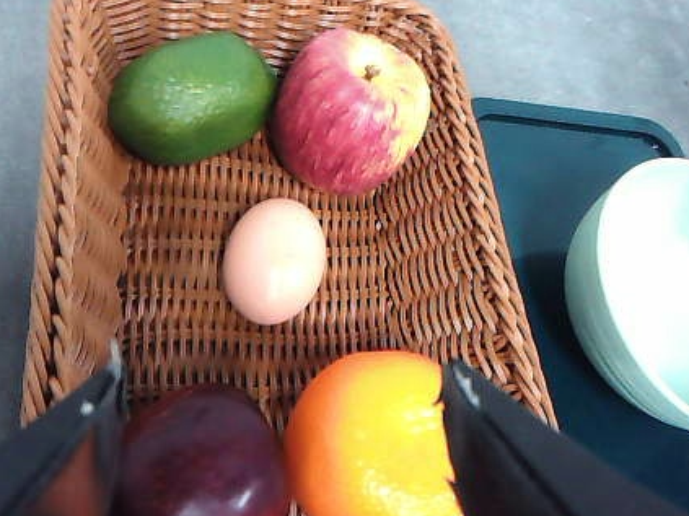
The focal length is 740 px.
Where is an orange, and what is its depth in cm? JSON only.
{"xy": [365, 448], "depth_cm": 26.0}
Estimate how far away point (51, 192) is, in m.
0.274
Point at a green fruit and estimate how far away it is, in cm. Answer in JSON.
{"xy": [184, 103], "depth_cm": 31.6}
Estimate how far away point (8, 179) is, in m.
0.341
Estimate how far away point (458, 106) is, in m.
0.363
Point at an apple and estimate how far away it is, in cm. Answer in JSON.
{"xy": [352, 109], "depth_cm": 32.2}
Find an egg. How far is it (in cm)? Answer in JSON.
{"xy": [276, 253], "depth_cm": 31.1}
